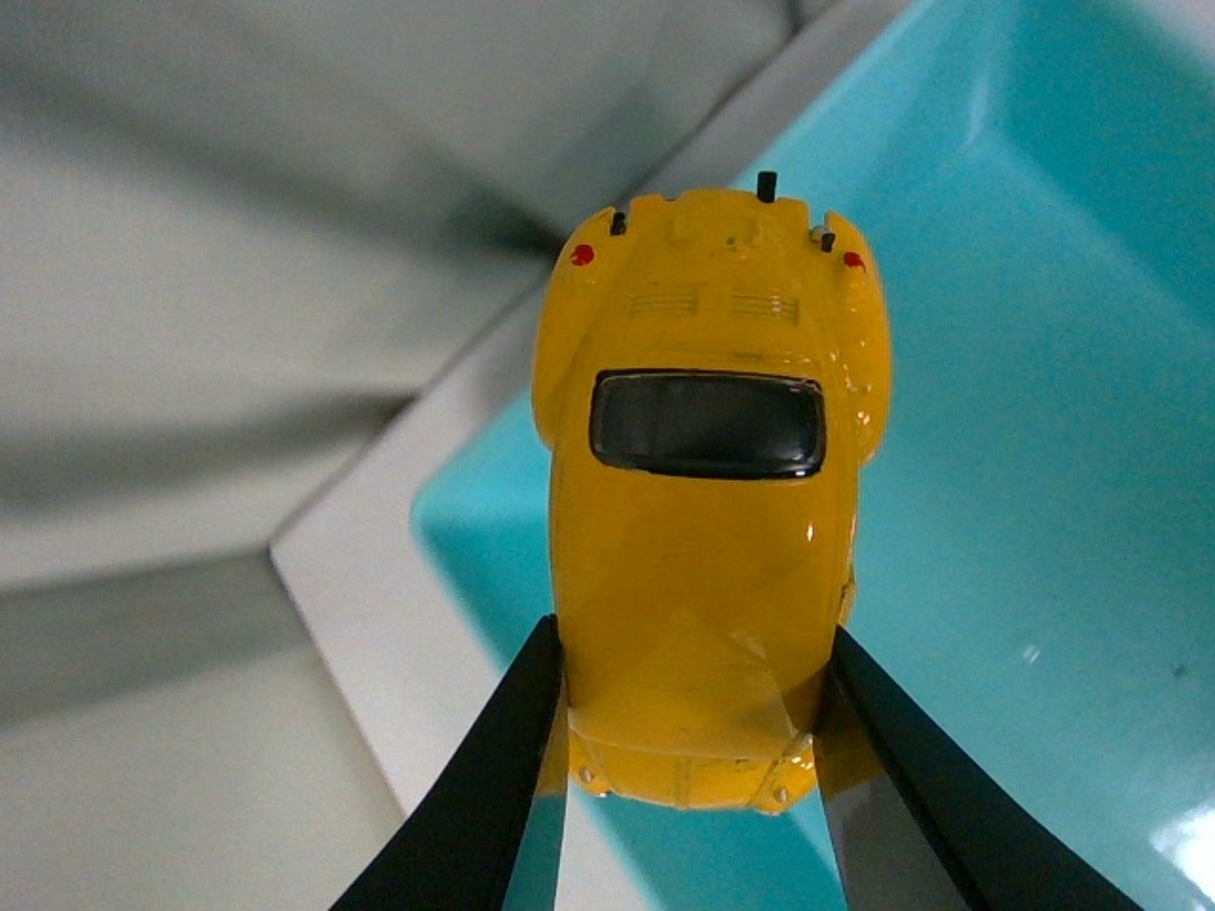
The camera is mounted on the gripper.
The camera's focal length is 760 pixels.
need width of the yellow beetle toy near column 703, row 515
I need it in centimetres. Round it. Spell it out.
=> four centimetres
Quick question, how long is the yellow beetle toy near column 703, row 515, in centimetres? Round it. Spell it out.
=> eight centimetres
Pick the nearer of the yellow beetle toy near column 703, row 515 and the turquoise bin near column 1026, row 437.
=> the yellow beetle toy
